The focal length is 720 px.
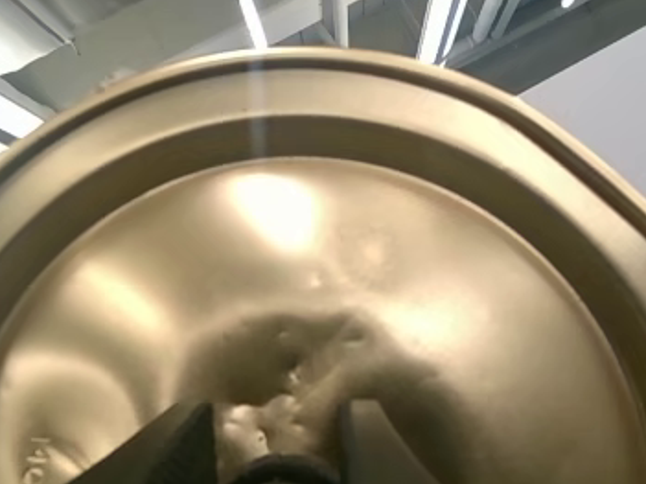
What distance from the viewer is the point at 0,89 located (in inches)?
21.43

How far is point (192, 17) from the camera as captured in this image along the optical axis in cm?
55.1

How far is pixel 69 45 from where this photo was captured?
21.32 inches

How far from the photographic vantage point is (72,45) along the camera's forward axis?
1.776 ft

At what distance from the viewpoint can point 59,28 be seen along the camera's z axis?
52.2 centimetres
